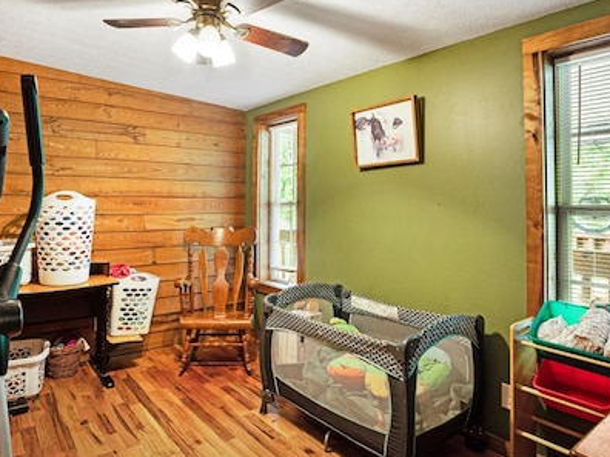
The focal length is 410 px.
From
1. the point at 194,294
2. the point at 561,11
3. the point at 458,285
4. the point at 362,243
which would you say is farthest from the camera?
the point at 194,294

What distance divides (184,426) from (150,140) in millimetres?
2201

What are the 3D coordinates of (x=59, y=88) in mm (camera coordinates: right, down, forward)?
(-1823, -1040, 2820)

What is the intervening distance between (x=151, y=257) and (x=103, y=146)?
99 cm

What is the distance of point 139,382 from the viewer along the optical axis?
9.50ft

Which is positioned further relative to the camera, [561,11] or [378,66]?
[378,66]

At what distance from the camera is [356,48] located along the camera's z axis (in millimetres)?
2506

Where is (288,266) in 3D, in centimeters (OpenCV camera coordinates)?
(-17, 34, 381)

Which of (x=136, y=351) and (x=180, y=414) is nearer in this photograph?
(x=180, y=414)

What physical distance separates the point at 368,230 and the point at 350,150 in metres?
0.62

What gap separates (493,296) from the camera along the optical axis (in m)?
2.32

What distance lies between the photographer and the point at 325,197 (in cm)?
328

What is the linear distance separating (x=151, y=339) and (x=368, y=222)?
2.09 meters

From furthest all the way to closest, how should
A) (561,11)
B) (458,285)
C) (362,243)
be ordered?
1. (362,243)
2. (458,285)
3. (561,11)

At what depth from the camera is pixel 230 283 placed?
380 centimetres

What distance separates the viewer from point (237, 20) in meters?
2.15

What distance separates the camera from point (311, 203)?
3399mm

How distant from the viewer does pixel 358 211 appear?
9.95 ft

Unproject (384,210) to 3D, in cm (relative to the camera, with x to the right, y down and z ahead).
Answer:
(53, -14, 286)

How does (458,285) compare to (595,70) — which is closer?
(595,70)

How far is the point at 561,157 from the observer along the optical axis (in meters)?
2.17

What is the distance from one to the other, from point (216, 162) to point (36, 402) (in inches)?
91.3

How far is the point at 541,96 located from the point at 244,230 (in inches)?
87.3
